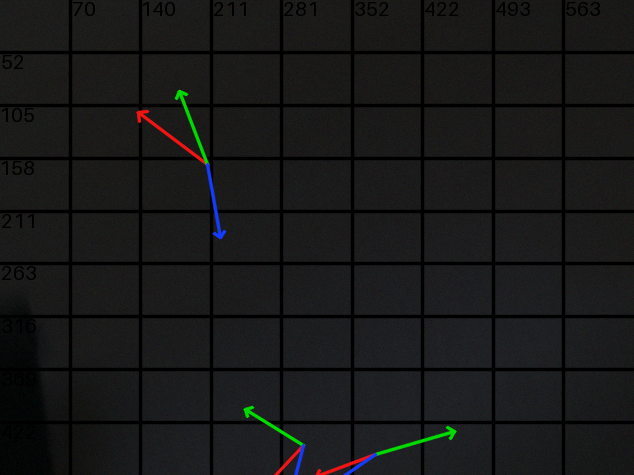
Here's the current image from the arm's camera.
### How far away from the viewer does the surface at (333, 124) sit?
The camera's distance to the surface at (333, 124) comes out to 0.129 m.

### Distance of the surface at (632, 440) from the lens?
Measured from the camera, the surface at (632, 440) is 0.103 m away.

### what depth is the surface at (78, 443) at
In camera coordinates, the surface at (78, 443) has a depth of 0.102 m.

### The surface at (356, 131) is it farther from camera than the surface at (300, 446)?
yes

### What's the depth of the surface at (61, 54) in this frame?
From the look of it, the surface at (61, 54) is 0.137 m from the camera.

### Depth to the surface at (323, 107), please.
From the lens, the surface at (323, 107) is about 0.131 m away.

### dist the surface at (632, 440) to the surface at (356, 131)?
The 3D distance between the surface at (632, 440) and the surface at (356, 131) comes to 0.067 m.

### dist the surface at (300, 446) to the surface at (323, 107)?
The actual distance between the surface at (300, 446) and the surface at (323, 107) is close to 0.061 m.

